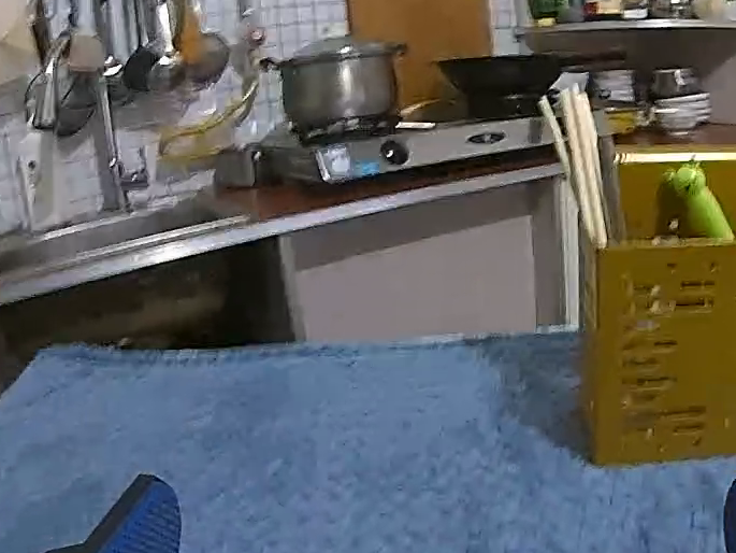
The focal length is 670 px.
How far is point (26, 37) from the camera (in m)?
1.099
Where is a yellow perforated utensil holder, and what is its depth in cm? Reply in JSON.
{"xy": [718, 352], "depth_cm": 33.2}
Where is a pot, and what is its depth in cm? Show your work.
Location: (342, 88)
Edges: (282, 90), (396, 74)
Apparent size = sqrt((396 - 282)**2 + (90 - 74)**2) = 115 px
Real size ~ 23.3 cm
Depth = focal length * real size / apparent size = 670 * 23.3 / 115 = 135.7 cm
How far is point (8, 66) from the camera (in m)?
1.099
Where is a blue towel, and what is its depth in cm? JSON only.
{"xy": [342, 470], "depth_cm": 37.6}
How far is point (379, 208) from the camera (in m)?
1.122
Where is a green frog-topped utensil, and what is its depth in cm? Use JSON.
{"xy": [702, 201], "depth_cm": 36.2}
